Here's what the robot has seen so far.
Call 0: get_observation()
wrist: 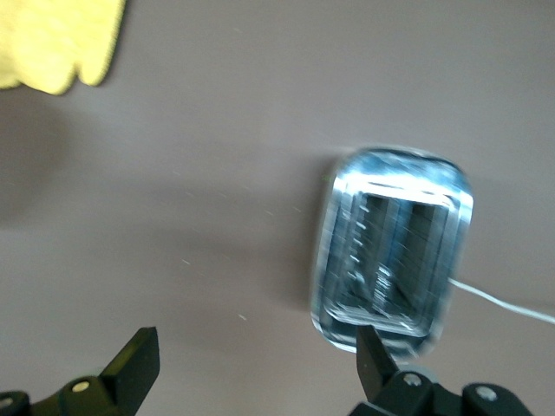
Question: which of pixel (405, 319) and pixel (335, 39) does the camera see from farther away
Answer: pixel (335, 39)

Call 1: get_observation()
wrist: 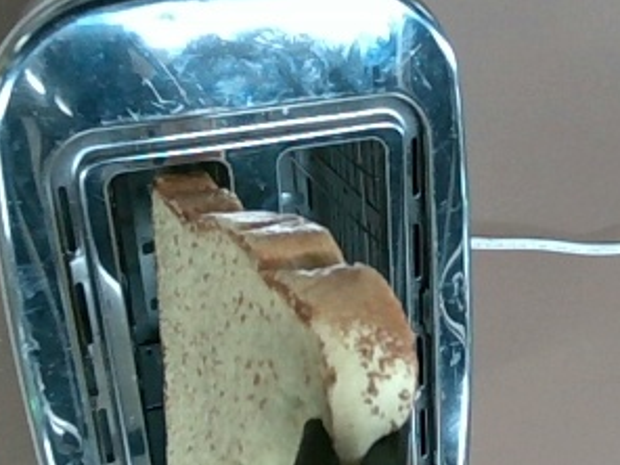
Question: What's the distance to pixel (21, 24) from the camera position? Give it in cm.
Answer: 23.9 cm

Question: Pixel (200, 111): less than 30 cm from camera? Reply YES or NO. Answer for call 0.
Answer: NO

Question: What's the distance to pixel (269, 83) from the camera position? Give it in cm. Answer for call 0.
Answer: 55.6 cm

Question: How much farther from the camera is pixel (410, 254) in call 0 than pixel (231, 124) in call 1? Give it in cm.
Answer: 19.9 cm

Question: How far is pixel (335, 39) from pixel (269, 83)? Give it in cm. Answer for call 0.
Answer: 12.7 cm

